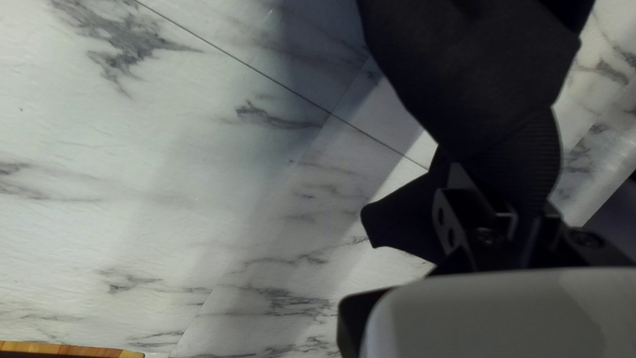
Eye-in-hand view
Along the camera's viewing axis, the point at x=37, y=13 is 21.7 centimetres out.
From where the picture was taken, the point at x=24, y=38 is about 22.0 centimetres away.
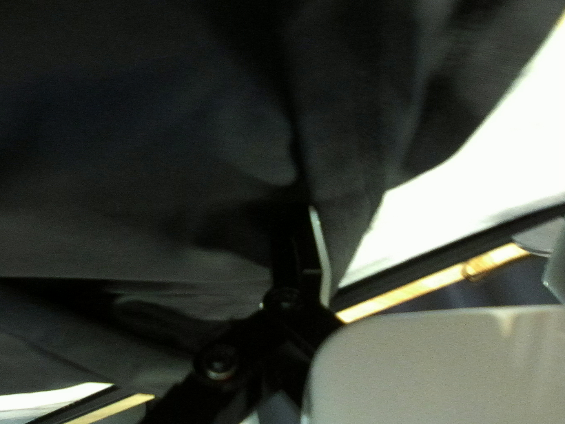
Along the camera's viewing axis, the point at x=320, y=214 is 15.3 centimetres out.
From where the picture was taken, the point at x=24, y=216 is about 11.4 centimetres away.
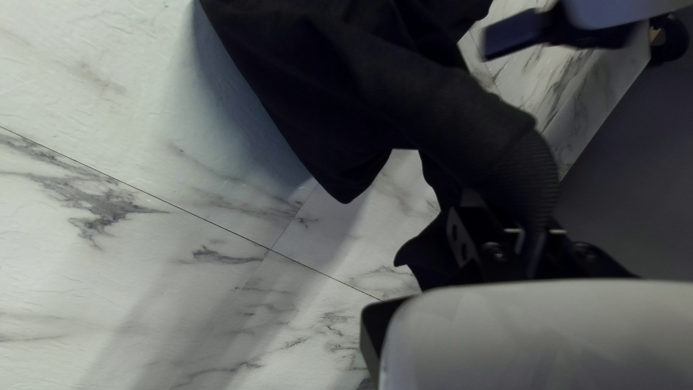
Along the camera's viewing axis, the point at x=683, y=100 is 64.6 centimetres out.
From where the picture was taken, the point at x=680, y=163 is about 61.2 centimetres away.
